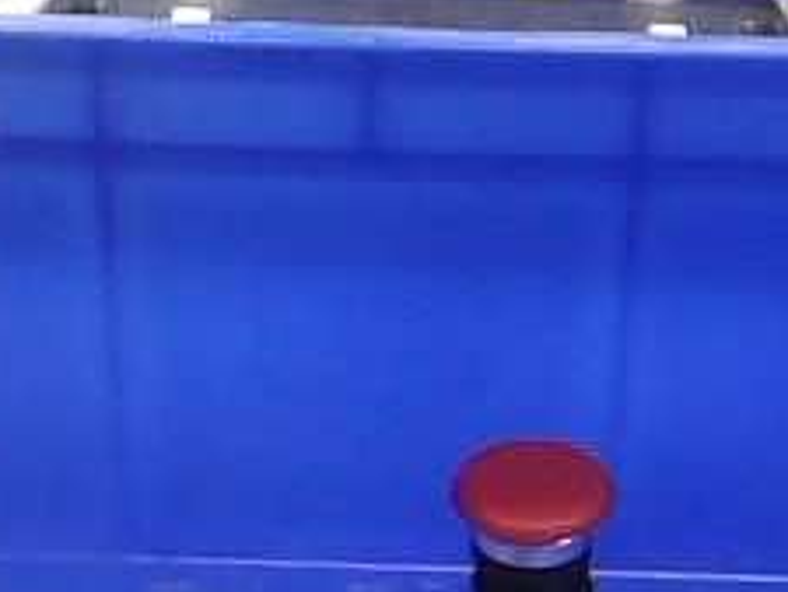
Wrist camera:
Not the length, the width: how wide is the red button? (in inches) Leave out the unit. 1.5
